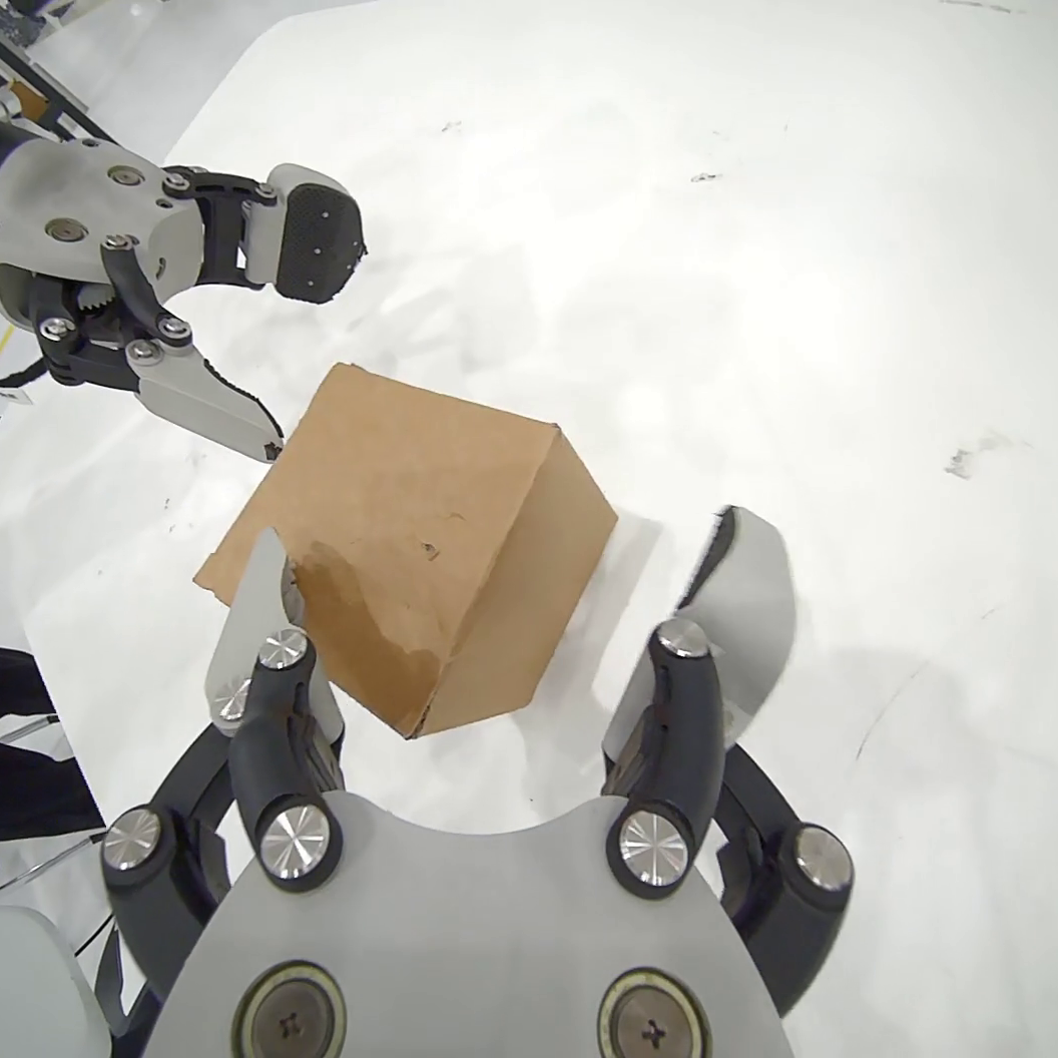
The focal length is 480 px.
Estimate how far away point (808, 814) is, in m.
0.14
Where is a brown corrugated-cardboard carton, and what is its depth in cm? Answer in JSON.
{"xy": [445, 534], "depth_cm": 11.4}
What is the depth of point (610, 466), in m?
0.19
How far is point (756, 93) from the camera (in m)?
0.21
